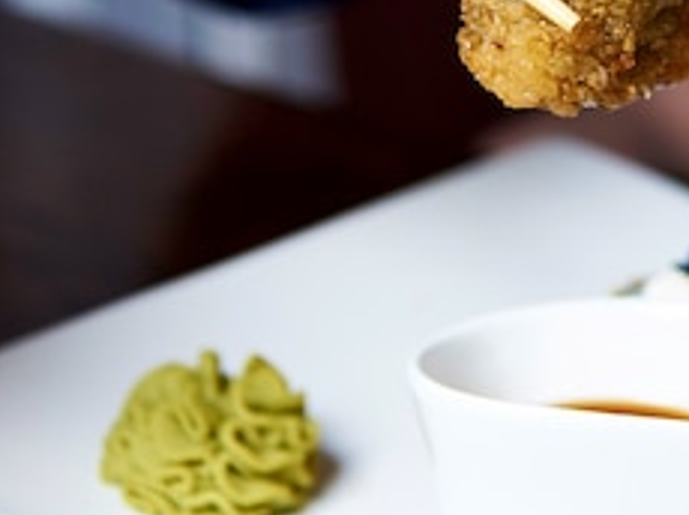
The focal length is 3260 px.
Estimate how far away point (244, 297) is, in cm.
64.8
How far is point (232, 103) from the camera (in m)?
0.747
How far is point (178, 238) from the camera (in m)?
0.683
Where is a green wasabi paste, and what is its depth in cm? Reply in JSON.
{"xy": [214, 444], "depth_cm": 57.3}
